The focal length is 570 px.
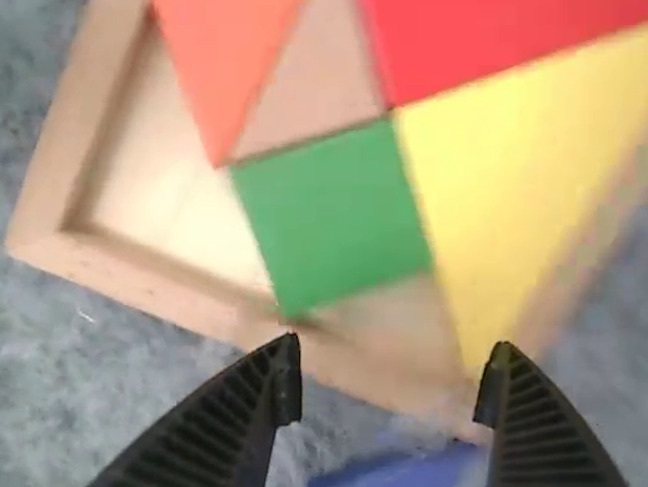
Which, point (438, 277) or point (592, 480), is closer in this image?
point (592, 480)

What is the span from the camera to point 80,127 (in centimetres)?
12.8

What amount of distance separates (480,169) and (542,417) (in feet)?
0.178

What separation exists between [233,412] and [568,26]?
10.3cm

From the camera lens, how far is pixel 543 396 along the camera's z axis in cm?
10.5

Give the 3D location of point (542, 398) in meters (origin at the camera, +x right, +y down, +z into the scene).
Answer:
(0.040, 0.029, 0.104)

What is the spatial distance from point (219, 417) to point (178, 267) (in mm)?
47

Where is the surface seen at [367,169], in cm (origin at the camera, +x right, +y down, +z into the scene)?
(0.9, -1.6, 12.5)

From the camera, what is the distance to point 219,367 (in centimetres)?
14.6

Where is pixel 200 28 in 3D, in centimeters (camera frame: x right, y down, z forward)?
(-2.5, -4.3, 11.6)

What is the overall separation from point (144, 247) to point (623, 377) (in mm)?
129

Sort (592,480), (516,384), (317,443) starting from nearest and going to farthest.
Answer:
(592,480)
(516,384)
(317,443)

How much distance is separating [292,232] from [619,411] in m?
0.104

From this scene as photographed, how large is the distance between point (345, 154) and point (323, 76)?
17 mm

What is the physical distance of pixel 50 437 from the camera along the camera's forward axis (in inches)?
5.89

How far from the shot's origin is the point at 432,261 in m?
0.131

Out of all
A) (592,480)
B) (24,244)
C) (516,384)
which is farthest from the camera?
(24,244)

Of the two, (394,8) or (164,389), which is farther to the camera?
(164,389)

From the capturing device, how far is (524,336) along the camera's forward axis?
5.42 inches

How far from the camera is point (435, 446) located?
0.484 ft

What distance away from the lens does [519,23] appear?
0.390 feet

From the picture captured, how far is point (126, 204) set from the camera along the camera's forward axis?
133mm
